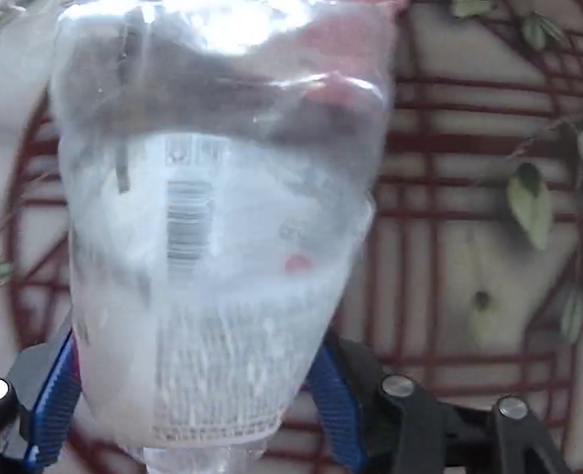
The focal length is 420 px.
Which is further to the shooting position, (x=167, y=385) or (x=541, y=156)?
(x=541, y=156)

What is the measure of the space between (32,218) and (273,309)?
0.192 meters

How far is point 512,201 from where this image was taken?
7.20 inches

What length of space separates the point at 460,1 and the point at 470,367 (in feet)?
0.686

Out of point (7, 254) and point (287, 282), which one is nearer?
point (287, 282)

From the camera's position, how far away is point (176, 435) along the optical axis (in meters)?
0.082

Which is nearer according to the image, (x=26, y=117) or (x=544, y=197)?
(x=544, y=197)

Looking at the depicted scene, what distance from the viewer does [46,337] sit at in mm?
186

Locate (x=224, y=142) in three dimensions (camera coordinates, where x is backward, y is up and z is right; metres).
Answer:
(-0.079, 0.018, -0.013)

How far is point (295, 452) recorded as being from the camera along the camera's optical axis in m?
0.163

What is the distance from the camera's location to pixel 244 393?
0.280ft

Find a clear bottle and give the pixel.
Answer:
(220, 197)

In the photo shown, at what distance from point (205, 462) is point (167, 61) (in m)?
0.106

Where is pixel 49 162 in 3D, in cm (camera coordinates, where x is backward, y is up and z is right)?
(-21.7, 4.4, -14.4)

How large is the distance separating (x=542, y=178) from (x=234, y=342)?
181 millimetres

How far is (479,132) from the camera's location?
0.637ft

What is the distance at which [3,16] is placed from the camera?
0.272 m

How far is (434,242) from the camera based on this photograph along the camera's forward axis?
0.598ft
